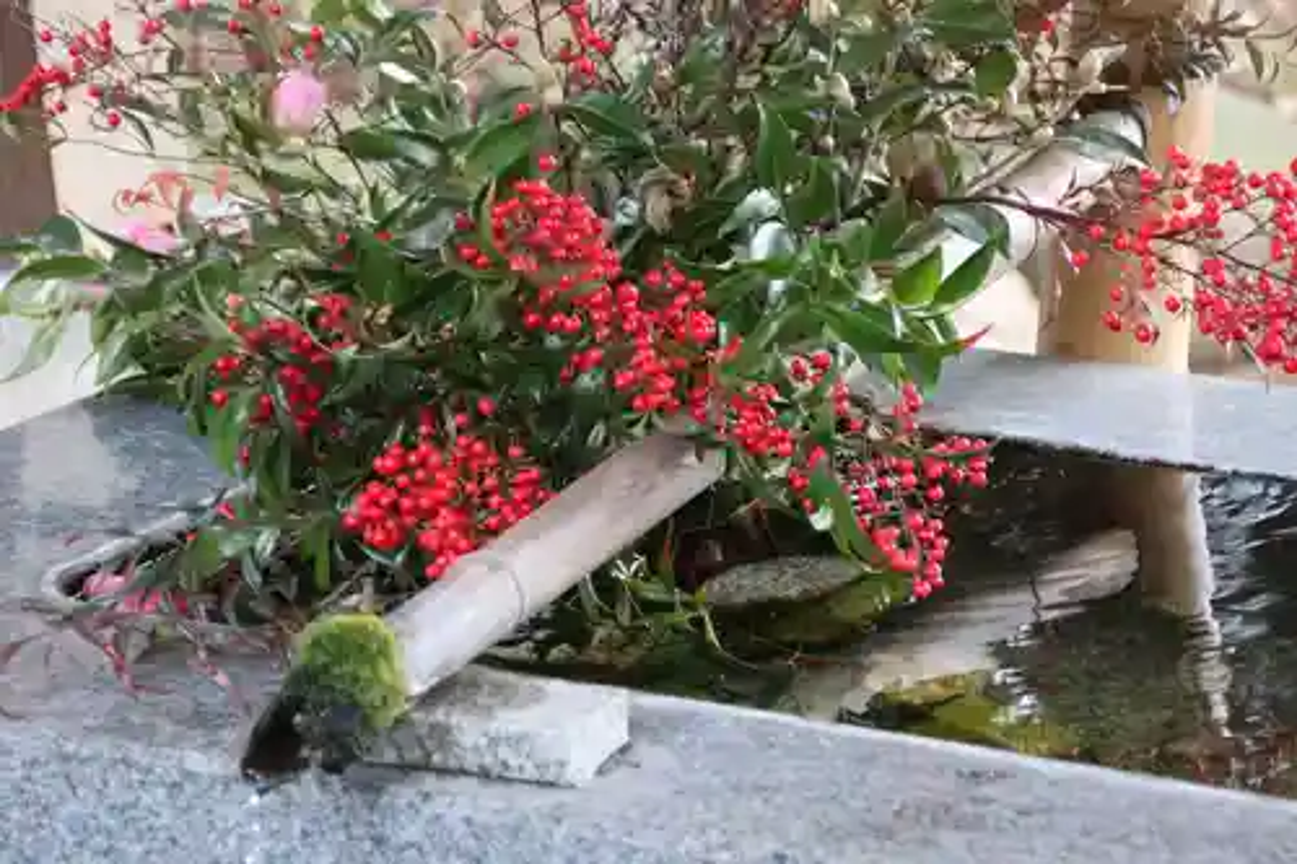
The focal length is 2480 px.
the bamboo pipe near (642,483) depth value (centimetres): 144
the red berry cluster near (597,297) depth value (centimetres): 133
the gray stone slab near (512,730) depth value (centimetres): 122
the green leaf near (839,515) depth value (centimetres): 134
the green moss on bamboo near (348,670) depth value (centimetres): 119
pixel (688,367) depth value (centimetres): 138
